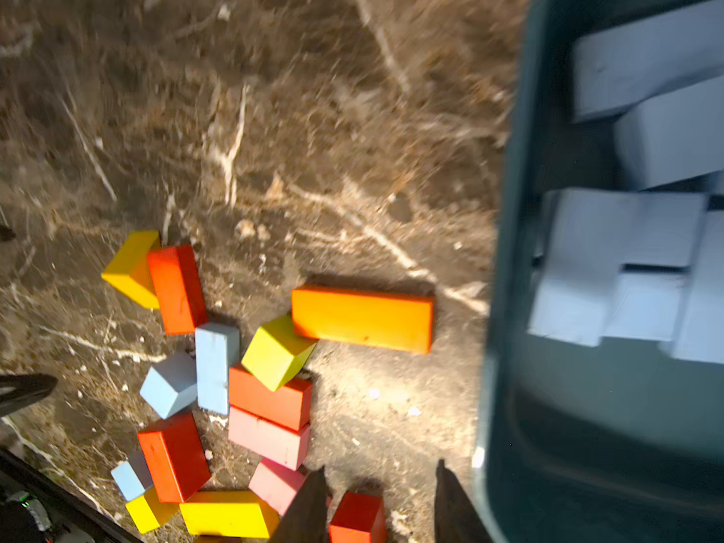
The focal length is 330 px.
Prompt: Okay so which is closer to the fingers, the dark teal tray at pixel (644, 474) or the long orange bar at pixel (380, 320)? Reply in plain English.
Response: Closer one's the long orange bar.

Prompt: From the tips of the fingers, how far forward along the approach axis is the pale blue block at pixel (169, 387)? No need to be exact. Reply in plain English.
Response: About 12 centimetres.

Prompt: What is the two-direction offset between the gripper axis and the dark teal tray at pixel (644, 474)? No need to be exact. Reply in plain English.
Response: To center the dark teal tray at pixel (644, 474) on the tool axis, the gripper moves 14 centimetres to the right and 7 centimetres down.

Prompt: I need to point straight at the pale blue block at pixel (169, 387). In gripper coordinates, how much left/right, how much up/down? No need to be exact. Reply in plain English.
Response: Go 15 centimetres to the left and 7 centimetres down.

